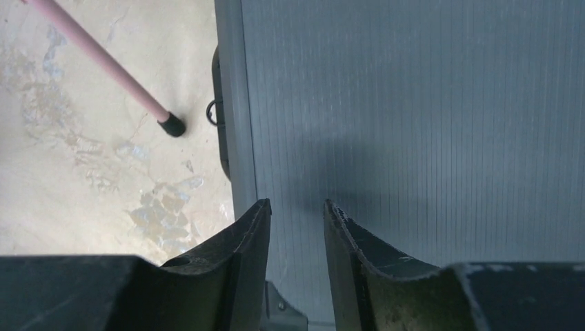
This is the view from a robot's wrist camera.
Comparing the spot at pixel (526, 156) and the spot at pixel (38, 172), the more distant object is the spot at pixel (38, 172).
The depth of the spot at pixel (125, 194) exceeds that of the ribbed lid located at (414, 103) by nineteen centimetres.
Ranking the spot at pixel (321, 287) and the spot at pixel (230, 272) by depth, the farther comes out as the spot at pixel (321, 287).
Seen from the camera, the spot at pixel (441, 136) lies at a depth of sixteen centimetres.
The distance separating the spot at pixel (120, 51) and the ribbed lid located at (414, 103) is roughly thirty-two centimetres.
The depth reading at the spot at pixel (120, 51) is thirty-three centimetres.
